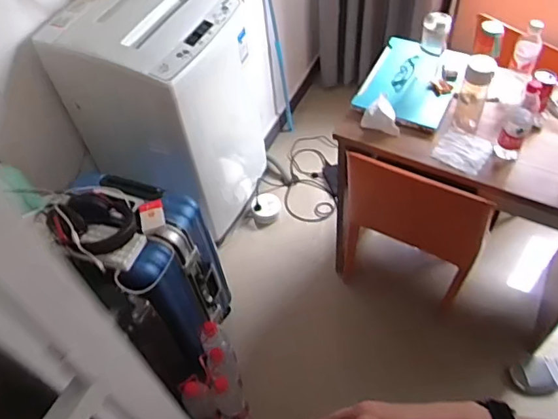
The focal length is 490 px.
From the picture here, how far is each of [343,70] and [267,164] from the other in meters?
0.709

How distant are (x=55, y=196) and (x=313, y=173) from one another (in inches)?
48.69

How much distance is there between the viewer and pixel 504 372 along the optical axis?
66.50 inches

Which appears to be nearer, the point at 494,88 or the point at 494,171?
the point at 494,171

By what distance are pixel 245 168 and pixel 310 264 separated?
1.771ft

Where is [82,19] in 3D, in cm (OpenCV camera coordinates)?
(-62.2, -59.9, 160.6)

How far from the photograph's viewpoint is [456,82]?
149.2cm

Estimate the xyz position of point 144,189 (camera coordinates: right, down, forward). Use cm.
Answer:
(-39.5, -5.9, 148.8)

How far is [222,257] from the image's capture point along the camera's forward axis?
7.531 ft

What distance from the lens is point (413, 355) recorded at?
6.483ft

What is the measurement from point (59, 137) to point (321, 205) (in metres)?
1.125

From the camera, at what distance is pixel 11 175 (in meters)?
1.587

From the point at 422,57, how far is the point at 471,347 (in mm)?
1026

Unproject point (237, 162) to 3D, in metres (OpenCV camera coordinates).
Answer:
(-0.191, -0.218, 2.326)

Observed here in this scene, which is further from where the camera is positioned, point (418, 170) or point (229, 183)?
point (229, 183)

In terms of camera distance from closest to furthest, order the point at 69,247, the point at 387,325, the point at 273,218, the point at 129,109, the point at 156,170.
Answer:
the point at 69,247 → the point at 129,109 → the point at 156,170 → the point at 387,325 → the point at 273,218

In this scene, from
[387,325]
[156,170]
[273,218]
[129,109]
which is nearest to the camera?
[129,109]

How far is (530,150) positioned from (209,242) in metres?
0.966

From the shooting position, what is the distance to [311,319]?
233.0cm

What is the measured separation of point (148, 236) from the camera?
132.5 cm

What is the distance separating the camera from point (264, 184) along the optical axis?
89.49 inches

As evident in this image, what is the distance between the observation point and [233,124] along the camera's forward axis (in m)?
2.225

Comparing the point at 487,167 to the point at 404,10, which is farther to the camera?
the point at 404,10
